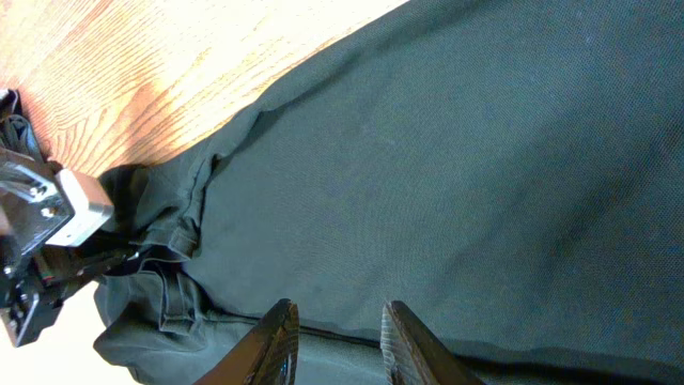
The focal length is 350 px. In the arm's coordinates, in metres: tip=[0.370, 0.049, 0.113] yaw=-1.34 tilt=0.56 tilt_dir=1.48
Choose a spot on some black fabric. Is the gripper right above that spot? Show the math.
Black fabric: pixel (445, 174)
Where the gripper would land: (450, 206)
Error right in the image ≈ -0.004 m
Error up in the image ≈ 0.017 m
Image right, in the arm's axes = (cos(yaw), sin(yaw)) = (cos(-1.34), sin(-1.34)) = (0.229, -0.973)
Image up, in the arm's axes = (-sin(yaw), cos(yaw)) = (0.973, 0.229)
Move = error right × image right + error up × image up = -0.004 × (0.229, -0.973) + 0.017 × (0.973, 0.229) = (0.016, 0.008) m
New position = tip + move = (0.370, 0.049) + (0.016, 0.008) = (0.386, 0.057) m
Length of the move = √(0.016² + 0.008²) = 0.018 m
Lined up (within 0.02 m)? 0.018 < 0.02, so yes
